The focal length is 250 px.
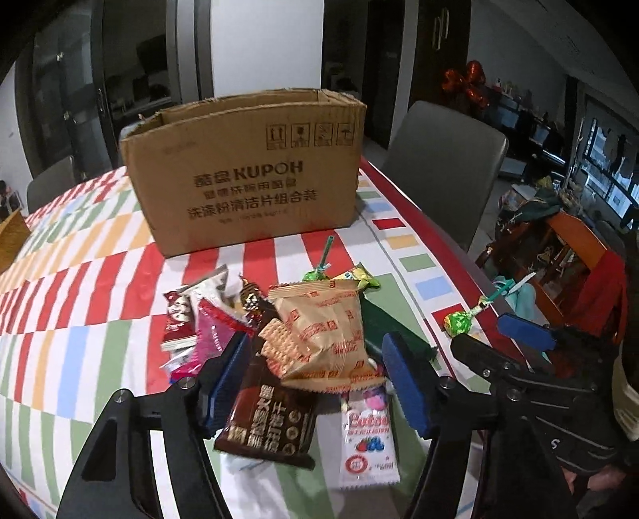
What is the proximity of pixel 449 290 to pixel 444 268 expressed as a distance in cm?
3.1

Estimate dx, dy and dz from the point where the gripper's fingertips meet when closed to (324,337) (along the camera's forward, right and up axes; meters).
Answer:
(0.005, 0.005, -0.002)

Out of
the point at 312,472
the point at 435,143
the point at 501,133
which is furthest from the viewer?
the point at 435,143

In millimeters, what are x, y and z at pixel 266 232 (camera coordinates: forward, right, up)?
(265, -55, 43)

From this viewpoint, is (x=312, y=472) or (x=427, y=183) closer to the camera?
(x=312, y=472)

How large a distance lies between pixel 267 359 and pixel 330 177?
17.6cm

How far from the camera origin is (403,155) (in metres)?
0.700

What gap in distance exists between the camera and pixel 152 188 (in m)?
0.182

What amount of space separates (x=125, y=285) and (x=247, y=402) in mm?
206

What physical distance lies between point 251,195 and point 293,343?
143 mm

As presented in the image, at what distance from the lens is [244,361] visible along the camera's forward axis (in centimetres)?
10.0

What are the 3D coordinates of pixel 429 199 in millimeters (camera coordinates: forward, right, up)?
(661, 341, 219)

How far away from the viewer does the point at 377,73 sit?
2296mm

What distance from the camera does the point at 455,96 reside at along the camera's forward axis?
1718 millimetres

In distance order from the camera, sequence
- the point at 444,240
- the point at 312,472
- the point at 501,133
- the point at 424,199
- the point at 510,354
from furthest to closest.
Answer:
the point at 424,199 > the point at 501,133 > the point at 444,240 > the point at 510,354 > the point at 312,472

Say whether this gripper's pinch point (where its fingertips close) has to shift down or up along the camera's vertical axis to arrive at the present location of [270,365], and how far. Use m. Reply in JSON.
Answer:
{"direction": "down", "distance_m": 0.029}

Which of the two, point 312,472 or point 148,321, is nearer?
point 312,472

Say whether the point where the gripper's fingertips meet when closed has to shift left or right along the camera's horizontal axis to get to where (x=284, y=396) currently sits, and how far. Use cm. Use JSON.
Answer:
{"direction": "left", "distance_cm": 2.0}

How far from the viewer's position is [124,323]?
18.7 cm

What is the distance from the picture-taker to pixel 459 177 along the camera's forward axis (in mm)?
551

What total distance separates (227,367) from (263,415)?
70 mm

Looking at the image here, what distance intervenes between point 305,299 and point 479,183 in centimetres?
60.2

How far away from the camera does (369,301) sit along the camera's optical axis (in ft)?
0.697

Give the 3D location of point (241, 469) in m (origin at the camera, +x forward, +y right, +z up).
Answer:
(0.119, -0.050, -0.132)

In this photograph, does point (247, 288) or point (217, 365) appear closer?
point (217, 365)

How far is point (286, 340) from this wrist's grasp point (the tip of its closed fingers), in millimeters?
50

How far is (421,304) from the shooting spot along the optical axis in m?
0.218
